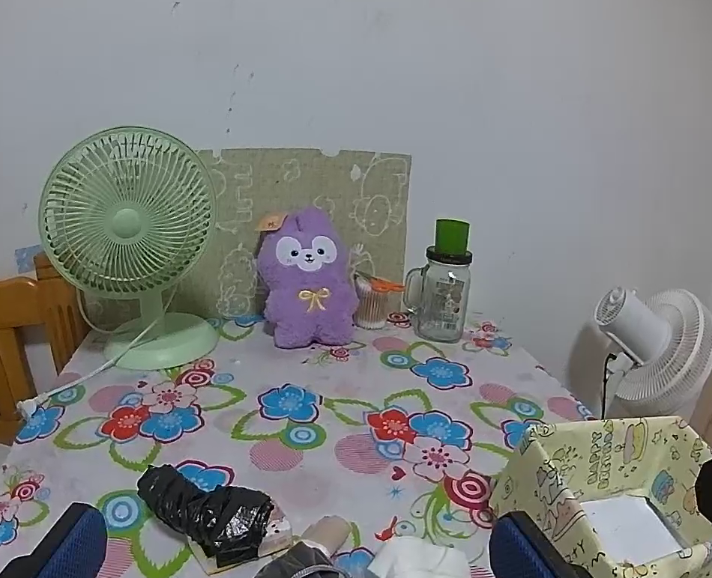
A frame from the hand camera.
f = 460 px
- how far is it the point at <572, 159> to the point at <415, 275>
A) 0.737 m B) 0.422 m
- B) 0.422 m
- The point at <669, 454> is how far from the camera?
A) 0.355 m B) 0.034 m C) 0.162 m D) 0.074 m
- A) 0.355 m
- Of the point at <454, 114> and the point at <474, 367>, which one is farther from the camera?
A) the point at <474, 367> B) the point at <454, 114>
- B) the point at <454, 114>
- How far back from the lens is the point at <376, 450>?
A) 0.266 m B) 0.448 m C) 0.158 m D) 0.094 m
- B) 0.448 m
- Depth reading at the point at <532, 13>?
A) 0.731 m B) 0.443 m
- A) 0.731 m
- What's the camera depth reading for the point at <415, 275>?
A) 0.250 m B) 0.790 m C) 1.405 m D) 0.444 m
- B) 0.790 m
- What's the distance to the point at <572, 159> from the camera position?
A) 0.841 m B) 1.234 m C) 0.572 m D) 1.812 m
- A) 0.841 m
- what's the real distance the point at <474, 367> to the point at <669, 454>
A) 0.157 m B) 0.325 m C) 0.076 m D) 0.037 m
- B) 0.325 m
